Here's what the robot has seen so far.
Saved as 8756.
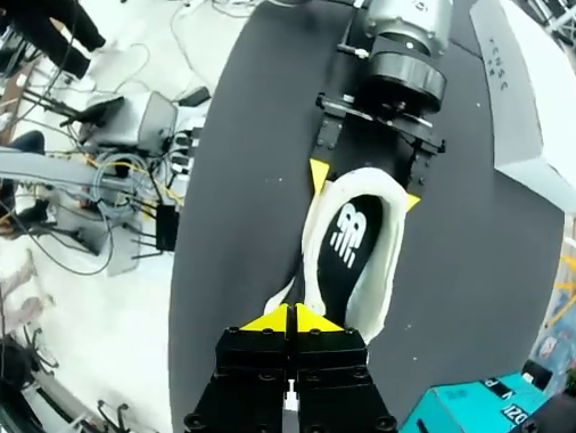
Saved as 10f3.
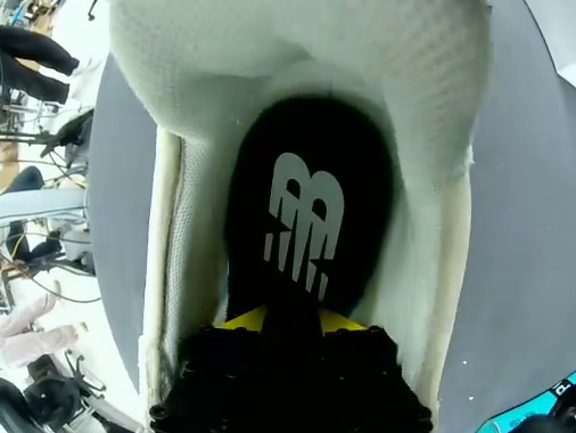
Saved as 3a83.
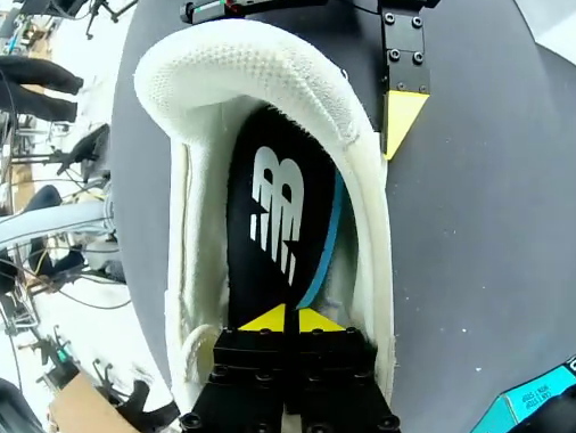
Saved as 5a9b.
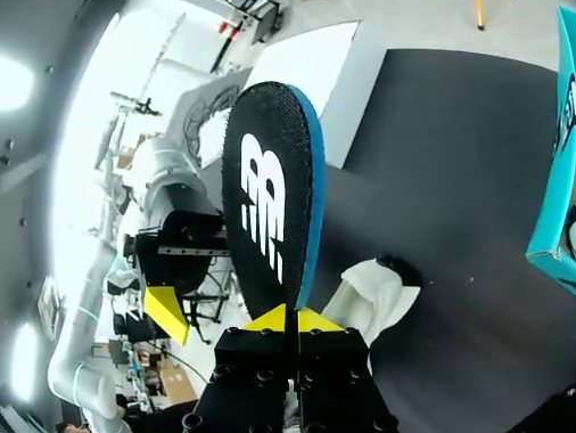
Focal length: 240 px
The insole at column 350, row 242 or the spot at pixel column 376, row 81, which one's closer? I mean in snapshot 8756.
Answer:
the spot at pixel column 376, row 81
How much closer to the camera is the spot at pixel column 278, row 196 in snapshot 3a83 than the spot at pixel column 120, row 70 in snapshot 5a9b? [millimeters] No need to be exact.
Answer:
2801 mm
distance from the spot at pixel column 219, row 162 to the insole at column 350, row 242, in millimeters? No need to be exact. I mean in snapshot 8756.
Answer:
roughly 178 mm
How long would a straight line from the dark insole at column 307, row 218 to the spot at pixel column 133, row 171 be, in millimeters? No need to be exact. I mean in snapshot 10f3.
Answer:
roughly 134 mm
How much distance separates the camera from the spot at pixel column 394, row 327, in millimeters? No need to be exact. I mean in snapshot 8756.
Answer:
roughly 267 mm
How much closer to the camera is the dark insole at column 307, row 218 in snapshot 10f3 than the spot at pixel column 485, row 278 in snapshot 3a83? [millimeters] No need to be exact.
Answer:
35 mm
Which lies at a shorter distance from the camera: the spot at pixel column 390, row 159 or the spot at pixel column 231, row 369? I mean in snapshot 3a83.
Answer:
the spot at pixel column 231, row 369
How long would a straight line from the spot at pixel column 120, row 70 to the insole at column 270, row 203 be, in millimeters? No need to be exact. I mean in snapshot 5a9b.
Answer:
roughly 4877 mm
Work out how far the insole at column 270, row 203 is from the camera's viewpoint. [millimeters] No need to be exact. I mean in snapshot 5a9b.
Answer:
roughly 128 mm
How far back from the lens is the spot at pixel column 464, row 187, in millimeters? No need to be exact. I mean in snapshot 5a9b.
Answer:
roughly 268 mm
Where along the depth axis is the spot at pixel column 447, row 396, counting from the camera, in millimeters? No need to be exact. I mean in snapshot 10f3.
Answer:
roughly 122 mm
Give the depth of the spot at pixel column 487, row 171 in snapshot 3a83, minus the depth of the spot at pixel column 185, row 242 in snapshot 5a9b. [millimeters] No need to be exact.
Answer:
-86 mm
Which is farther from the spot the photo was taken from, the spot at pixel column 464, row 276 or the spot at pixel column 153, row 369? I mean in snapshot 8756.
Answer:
the spot at pixel column 153, row 369
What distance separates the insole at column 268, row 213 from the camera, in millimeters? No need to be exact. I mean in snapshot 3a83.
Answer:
roughly 133 mm
